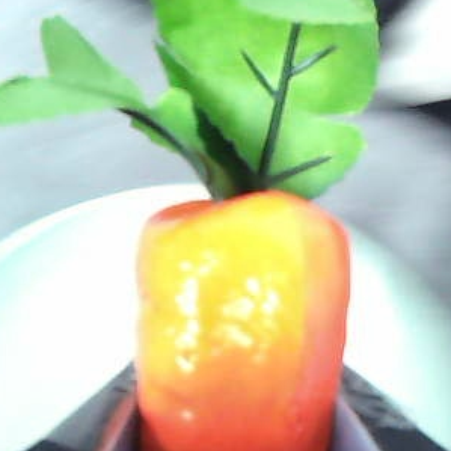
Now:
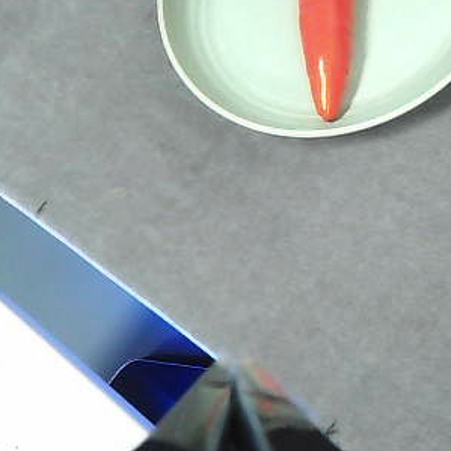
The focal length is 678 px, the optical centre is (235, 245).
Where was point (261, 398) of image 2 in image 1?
on the gripper
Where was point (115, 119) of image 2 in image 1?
out of view
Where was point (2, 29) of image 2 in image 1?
out of view
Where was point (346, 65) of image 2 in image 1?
out of view
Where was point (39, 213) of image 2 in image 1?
out of view
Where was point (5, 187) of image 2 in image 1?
out of view
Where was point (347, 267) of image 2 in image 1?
out of view
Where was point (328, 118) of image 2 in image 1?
out of view
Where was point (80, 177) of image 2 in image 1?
out of view
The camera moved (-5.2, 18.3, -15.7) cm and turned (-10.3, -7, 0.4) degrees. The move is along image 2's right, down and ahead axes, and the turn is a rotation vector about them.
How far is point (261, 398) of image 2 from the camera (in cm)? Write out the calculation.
In image 1: it moves with the camera, so can't triangulate
Estimated depth ≈ 11.1 cm
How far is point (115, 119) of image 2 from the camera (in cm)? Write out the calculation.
In image 1: out of view, so can't triangulate
Estimated depth ≈ 42.6 cm
